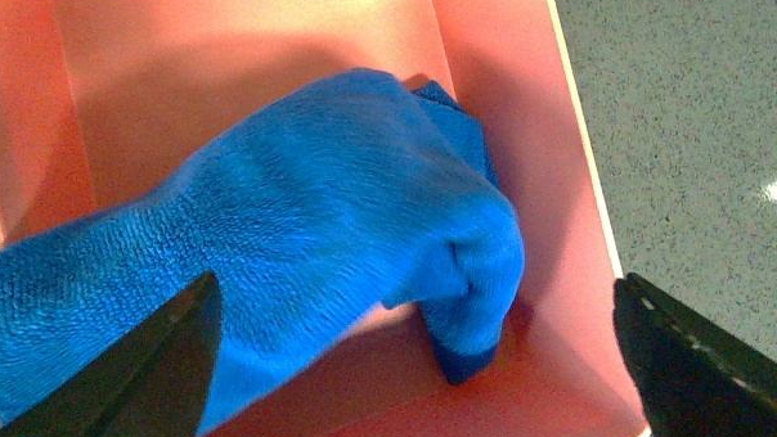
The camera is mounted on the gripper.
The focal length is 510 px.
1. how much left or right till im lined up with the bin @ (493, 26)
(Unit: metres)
Right: 0.06 m.
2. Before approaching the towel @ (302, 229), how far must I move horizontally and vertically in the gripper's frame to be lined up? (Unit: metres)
Left: 0.03 m, then down: 0.03 m.
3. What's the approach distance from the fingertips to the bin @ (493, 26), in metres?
0.20 m.
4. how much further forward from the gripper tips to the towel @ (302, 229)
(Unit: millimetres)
65 mm.
